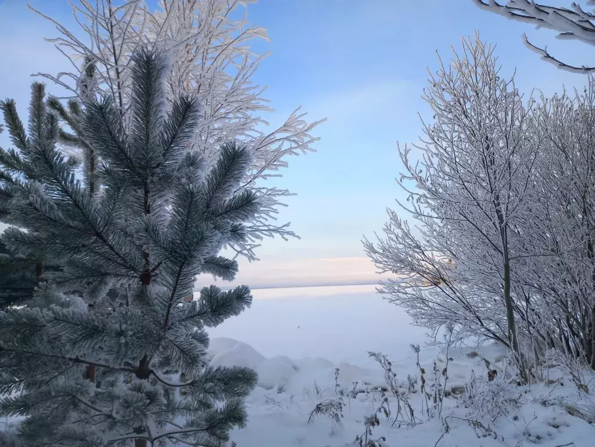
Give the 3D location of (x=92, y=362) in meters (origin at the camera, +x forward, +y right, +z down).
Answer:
(1.84, -1.13, 0.77)

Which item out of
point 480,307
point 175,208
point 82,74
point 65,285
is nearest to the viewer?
point 175,208

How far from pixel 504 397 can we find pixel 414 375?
270cm

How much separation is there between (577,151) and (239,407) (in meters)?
6.01

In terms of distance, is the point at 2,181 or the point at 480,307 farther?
the point at 480,307

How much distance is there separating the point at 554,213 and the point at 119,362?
5.67 meters

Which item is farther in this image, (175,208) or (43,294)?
(43,294)

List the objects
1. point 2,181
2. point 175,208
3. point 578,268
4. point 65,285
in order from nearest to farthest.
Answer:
point 175,208
point 65,285
point 2,181
point 578,268

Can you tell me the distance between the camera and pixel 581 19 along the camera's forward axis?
5.37 ft

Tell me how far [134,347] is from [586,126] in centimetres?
671

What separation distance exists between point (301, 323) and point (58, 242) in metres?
8.99

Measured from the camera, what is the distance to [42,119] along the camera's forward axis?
2.73 metres

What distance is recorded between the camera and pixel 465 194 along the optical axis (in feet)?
15.5

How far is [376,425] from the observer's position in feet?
10.6

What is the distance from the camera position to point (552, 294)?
4.82 meters

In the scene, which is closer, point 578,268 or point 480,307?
point 578,268

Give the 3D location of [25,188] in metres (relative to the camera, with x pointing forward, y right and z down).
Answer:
(1.54, -1.25, -0.16)

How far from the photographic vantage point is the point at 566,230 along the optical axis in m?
4.67

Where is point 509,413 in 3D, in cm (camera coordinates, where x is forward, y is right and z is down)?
(318, 201, 180)

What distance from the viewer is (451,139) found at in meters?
4.63

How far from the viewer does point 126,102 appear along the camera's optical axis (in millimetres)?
3037

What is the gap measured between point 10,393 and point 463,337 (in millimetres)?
5578

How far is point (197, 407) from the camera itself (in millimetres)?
2008
